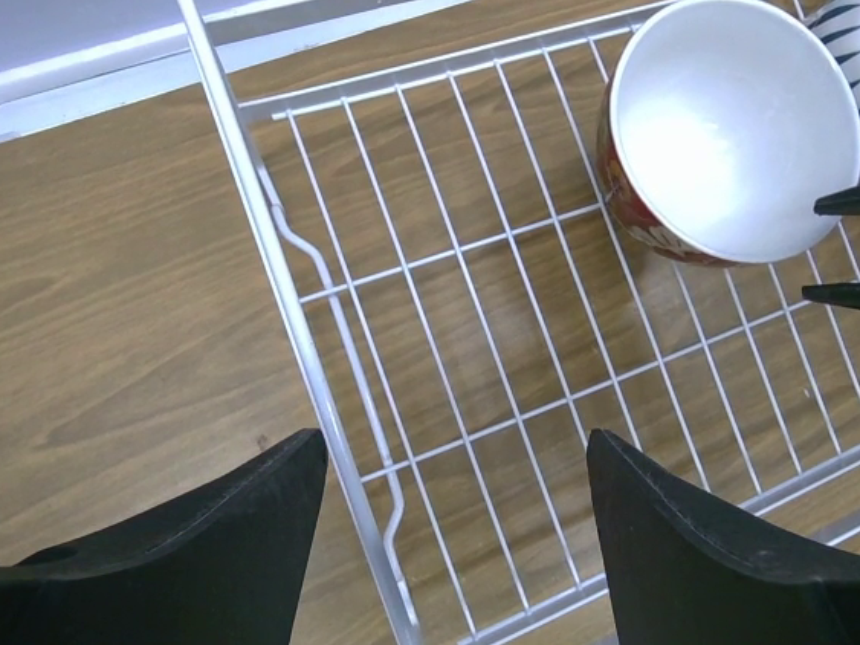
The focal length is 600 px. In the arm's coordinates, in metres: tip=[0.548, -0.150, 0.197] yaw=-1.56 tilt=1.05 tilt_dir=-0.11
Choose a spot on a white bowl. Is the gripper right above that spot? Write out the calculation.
White bowl: at (735, 115)
Where the gripper would land: (402, 454)
Offset right in the picture ~ 0.148 m
Offset up in the picture ~ 0.157 m
Picture right, in the arm's axes = (cos(yaw), sin(yaw)) = (cos(-1.56), sin(-1.56)) = (0.011, -1.000)
Picture up, in the arm's axes = (-sin(yaw), cos(yaw)) = (1.000, 0.011)
Move = offset right * picture right + offset up * picture up = 0.148 * (0.011, -1.000) + 0.157 * (1.000, 0.011) = (0.159, -0.146) m
New position = tip + move = (0.548, -0.150) + (0.159, -0.146) = (0.707, -0.296) m
Distance to move = sqrt(0.159**2 + (-0.146)**2) = 0.216 m
Lined up (within 0.02 m)? 0.216 >= 0.02, so no
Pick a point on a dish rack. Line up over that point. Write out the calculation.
Dish rack: at (761, 392)
Where the gripper would land: (402, 454)
Offset right in the picture ~ 0.215 m
Offset up in the picture ~ 0.038 m
Picture right, in the arm's axes = (cos(yaw), sin(yaw)) = (cos(-1.56), sin(-1.56)) = (0.011, -1.000)
Picture up, in the arm's axes = (-sin(yaw), cos(yaw)) = (1.000, 0.011)
Move = offset right * picture right + offset up * picture up = 0.215 * (0.011, -1.000) + 0.038 * (1.000, 0.011) = (0.040, -0.215) m
New position = tip + move = (0.548, -0.150) + (0.040, -0.215) = (0.588, -0.365) m
Distance to move = sqrt(0.040**2 + (-0.215)**2) = 0.219 m
Lined up to begin with (within 0.02 m)? 0.219 >= 0.02, so no
